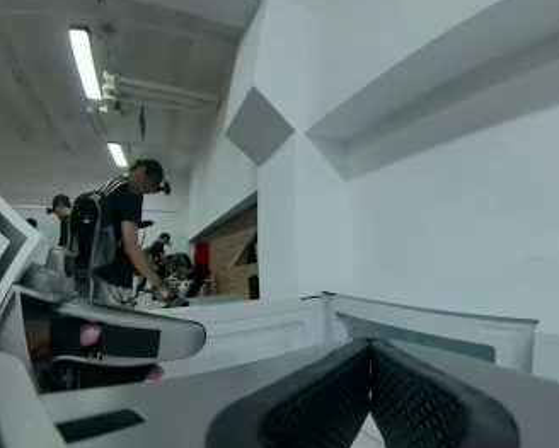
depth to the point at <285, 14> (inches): 33.2
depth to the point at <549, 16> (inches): 7.7
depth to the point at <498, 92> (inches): 13.8
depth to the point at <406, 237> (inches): 23.5
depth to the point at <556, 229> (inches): 10.4
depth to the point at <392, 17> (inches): 17.6
